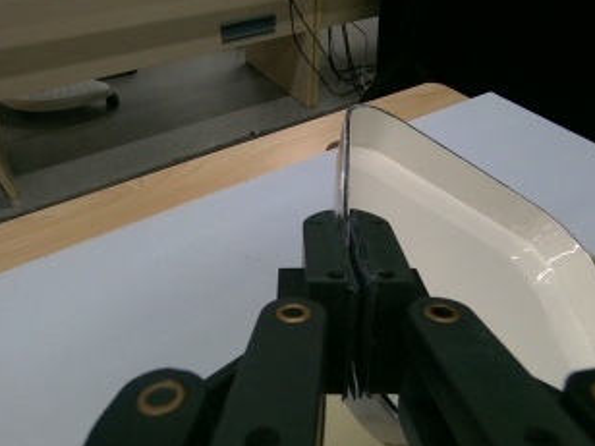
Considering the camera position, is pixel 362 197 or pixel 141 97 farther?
pixel 141 97

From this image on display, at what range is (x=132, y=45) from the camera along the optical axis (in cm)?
129.9

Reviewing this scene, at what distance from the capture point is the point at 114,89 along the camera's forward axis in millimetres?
1902

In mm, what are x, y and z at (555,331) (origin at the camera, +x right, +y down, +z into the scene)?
(125, 53, 202)

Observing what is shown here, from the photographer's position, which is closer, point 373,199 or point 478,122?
point 373,199

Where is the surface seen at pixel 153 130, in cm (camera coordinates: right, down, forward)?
(-56.9, -36.6, 165.9)

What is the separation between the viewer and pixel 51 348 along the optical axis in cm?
30.4

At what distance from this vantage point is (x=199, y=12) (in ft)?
4.421

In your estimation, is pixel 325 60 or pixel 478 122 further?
pixel 325 60

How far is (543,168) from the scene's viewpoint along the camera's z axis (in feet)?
1.545

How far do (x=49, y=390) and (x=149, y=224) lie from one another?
0.538ft

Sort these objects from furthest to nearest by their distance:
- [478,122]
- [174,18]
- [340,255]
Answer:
[174,18]
[478,122]
[340,255]

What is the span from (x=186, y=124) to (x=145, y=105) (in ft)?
0.836

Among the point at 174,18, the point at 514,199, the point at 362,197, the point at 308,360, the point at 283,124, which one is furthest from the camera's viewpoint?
the point at 283,124

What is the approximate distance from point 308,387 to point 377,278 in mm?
29

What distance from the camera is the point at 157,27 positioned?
4.290 ft

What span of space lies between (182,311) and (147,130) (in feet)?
4.878

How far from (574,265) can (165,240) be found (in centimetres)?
31.4

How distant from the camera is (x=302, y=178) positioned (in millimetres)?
452

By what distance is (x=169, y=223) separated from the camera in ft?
1.314

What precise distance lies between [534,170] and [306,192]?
10.23 inches

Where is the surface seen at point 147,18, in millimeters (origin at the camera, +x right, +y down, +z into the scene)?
(-456, -624, 1273)

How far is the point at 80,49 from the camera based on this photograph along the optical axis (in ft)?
4.013
